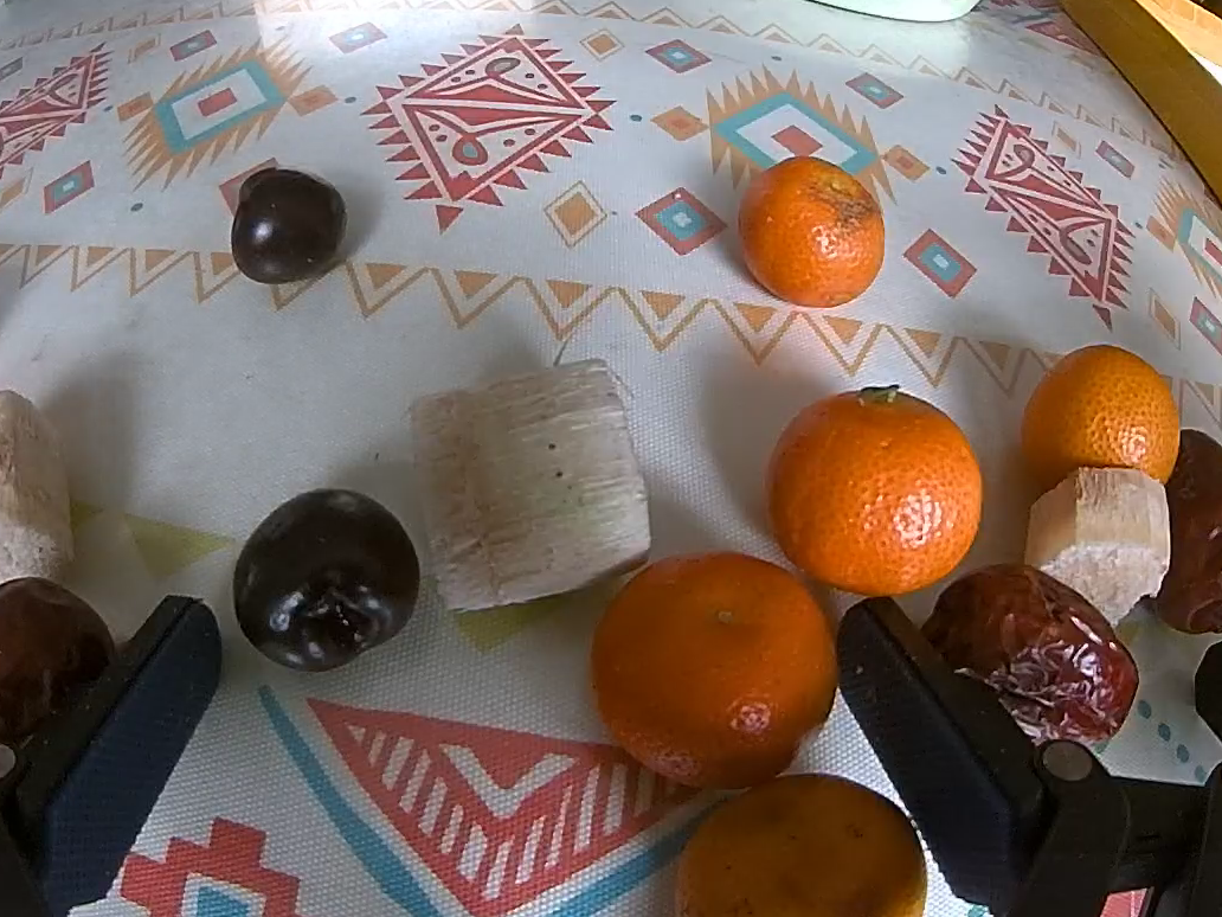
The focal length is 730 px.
Cutting the print down the middle and keeping only the right piece, would you still have most of the red date near (x=1010, y=627)?
[1] yes
[2] no
1
Turn this picture upside down. Is the pale cut chunk near (x=531, y=472) then on the right or left of the red date near (x=1010, y=627)?
[1] right
[2] left
1
